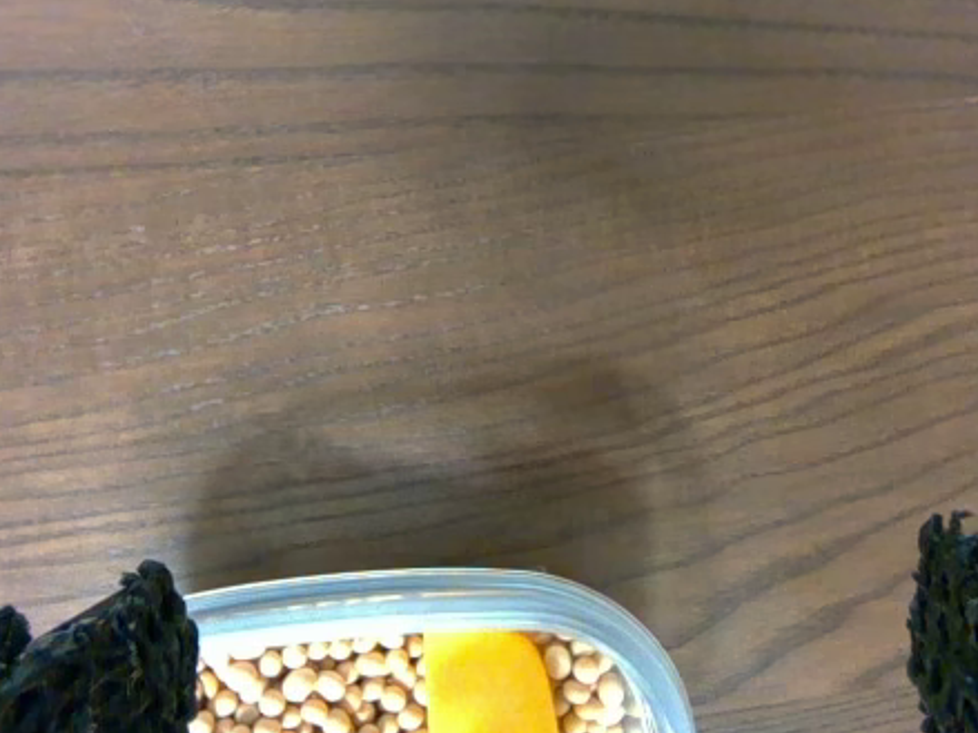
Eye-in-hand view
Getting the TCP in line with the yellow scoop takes 0.010 m left and 0.070 m down.
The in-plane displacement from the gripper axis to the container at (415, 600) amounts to 0.026 m left and 0.045 m down.
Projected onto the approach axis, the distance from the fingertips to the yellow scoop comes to 0.051 m.
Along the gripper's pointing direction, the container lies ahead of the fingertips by 0.053 m.
